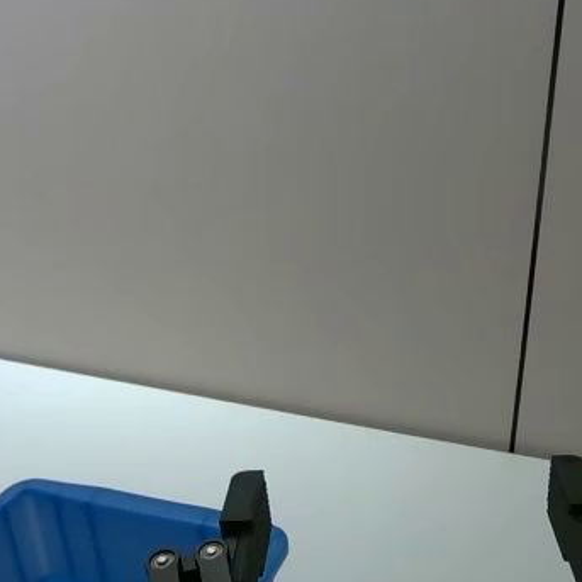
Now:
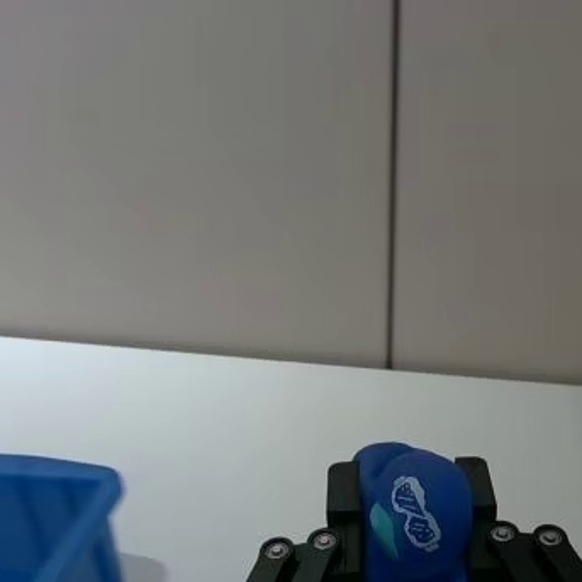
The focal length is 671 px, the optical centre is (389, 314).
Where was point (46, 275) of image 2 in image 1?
[208, 340]
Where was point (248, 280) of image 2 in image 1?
[386, 359]
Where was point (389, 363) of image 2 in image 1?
[512, 447]
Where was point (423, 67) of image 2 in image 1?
[565, 181]
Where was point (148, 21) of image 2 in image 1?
[323, 132]
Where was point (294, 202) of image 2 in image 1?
[435, 293]
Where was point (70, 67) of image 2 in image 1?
[252, 166]
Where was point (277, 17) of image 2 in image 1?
[436, 133]
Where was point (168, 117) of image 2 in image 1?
[331, 213]
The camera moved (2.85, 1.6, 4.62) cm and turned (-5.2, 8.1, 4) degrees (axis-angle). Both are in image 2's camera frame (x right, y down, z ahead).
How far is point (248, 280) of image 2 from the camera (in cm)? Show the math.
In image 1: (386, 359)
Lens distortion: small
With the camera's turn undone = (386, 359) rotated by (5.2, -8.1, -4) degrees = (292, 302)
Parallax in x = 292 − 248 = 44 px
Pixels from centre = 292 − 389 = -97 px
Depth = (focal length × move right − pixels from centre × move ahead) ÷ parallax = (671 × 2.85 − (-97) × 4.62) ÷ 44 = (1912.35 − (-448.14)) ÷ 44 = 2360.49 ÷ 44 = 53.6 cm
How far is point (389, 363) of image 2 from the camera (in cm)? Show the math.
In image 1: (512, 447)
Lens distortion: small
With the camera's turn undone = (512, 447) rotated by (5.2, -8.1, -4) degrees = (421, 378)
Parallax in x = 421 − 389 = 32 px
Pixels from centre = 421 − 389 = 32 px
Depth = (focal length × move right − pixels from centre × move ahead) ÷ parallax = (671 × 2.85 − 32 × 4.62) ÷ 32 = (1912.35 − 147.84) ÷ 32 = 1764.51 ÷ 32 = 55.1 cm
